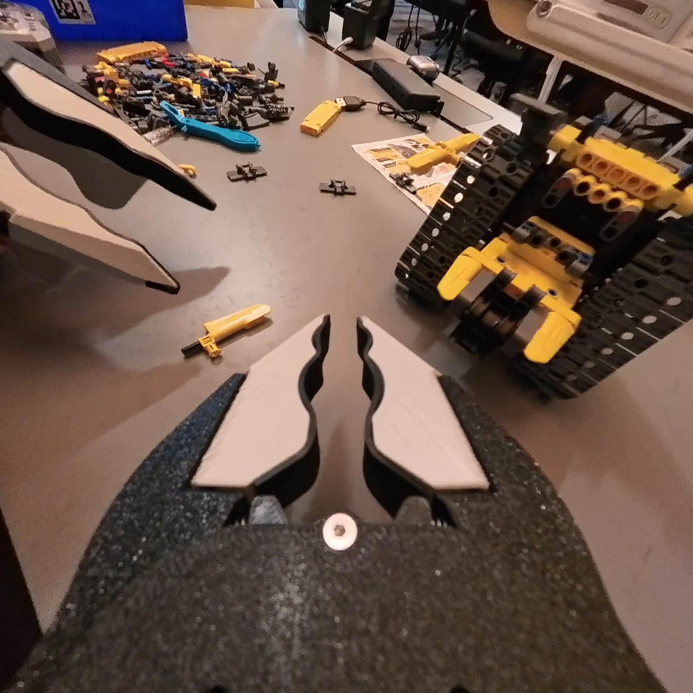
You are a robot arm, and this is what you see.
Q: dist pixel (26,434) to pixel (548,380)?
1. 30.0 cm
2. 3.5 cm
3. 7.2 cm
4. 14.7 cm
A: 1
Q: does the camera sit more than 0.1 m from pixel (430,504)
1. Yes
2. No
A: 2
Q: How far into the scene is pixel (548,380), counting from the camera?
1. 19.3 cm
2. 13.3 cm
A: 1
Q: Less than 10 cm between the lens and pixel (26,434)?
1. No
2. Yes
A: 1
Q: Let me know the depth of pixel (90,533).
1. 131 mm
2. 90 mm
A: 1
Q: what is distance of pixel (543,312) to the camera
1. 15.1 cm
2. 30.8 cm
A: 1
